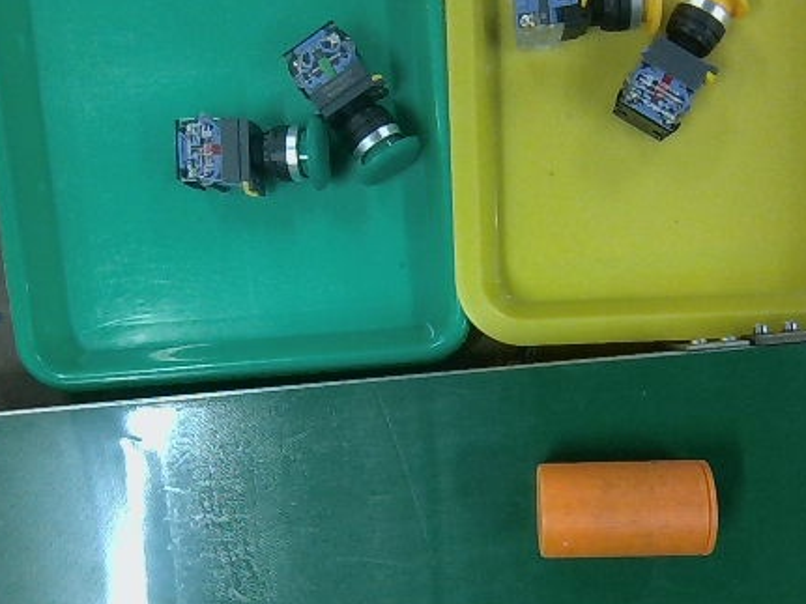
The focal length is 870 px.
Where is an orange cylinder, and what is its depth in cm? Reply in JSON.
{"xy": [599, 509], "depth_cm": 41.0}
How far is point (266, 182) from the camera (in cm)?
48.8
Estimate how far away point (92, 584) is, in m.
0.449
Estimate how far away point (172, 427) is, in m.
0.438
